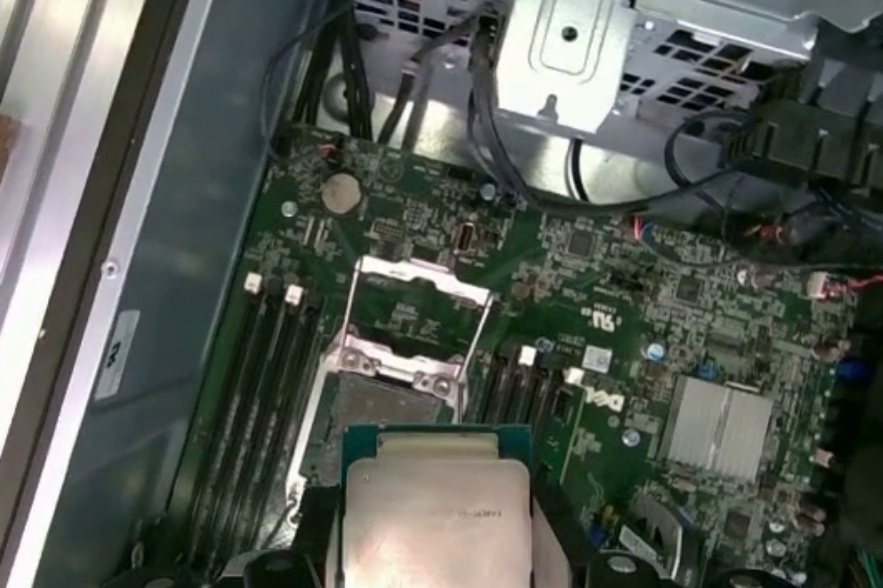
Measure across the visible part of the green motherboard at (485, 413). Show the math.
Actual size: about 29.8 cm
Endpoints: (217, 337), (797, 502)
Size in the image = sqrt((797 - 217)^2 + (502 - 337)^2) = 603 px
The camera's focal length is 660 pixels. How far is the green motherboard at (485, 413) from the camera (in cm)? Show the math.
Distance = focal length * actual size / size in the image = 660 * 29.8 / 603 = 32.6 cm
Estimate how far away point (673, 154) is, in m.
0.32
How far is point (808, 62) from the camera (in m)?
0.26
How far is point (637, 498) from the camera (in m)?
0.30
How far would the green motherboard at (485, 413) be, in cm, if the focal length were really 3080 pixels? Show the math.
Distance = focal length * actual size / size in the image = 3080 * 29.8 / 603 = 152.2 cm
